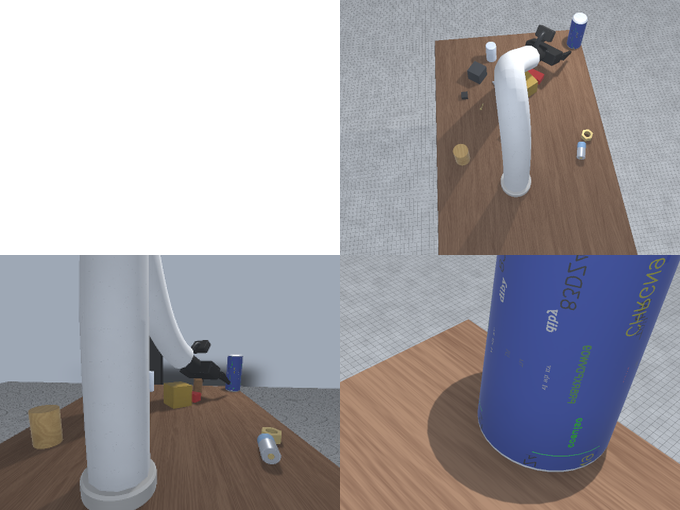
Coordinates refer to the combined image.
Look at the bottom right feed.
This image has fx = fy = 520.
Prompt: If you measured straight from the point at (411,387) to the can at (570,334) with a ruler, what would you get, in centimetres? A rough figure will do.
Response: 9 centimetres

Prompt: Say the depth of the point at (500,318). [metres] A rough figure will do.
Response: 0.16 metres

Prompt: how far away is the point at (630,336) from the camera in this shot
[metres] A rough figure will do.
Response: 0.15 metres

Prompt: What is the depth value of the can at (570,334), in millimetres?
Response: 149 millimetres

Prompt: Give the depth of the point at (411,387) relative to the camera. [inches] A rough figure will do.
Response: 9 inches

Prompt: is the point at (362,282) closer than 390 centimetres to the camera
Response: yes

